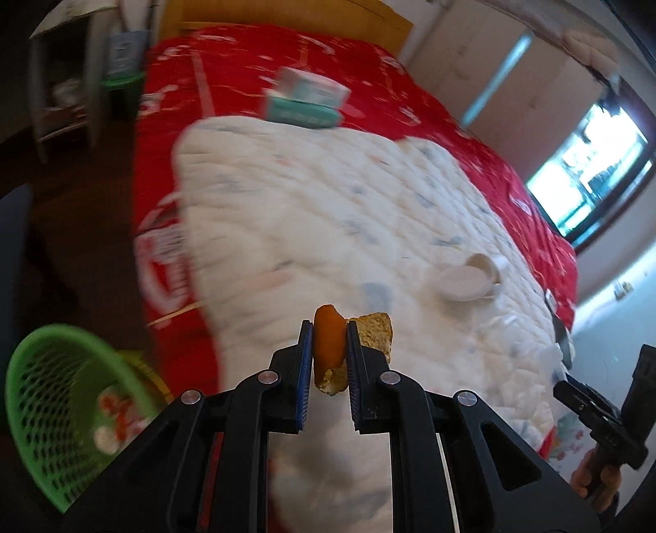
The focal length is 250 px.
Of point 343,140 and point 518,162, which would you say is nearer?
point 343,140

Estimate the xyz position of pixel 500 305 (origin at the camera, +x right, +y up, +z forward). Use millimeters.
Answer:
(293, -71, 357)

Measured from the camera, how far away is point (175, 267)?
253 mm

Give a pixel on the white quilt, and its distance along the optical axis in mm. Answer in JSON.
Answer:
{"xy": [308, 213], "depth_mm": 273}

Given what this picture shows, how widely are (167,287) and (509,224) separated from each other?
2.942 feet

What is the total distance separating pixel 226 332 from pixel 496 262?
35.6 centimetres

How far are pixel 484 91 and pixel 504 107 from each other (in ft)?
0.713

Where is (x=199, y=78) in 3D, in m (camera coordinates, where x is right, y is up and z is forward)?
(-0.322, 0.459, 0.437)

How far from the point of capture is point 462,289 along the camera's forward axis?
11.42 inches

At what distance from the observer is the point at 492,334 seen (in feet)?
1.012

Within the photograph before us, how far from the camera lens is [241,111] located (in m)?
0.390

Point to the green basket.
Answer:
[53, 410]

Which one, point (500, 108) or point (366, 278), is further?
point (500, 108)

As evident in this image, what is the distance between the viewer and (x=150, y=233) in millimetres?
275

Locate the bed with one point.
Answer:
(176, 229)

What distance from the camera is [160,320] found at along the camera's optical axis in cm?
22.8

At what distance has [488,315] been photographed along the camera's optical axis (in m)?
0.331

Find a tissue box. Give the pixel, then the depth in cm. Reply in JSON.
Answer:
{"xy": [306, 97], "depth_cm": 40.4}

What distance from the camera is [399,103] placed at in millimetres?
1024

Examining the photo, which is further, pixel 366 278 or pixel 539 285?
pixel 539 285

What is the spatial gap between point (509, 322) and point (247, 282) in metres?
0.399
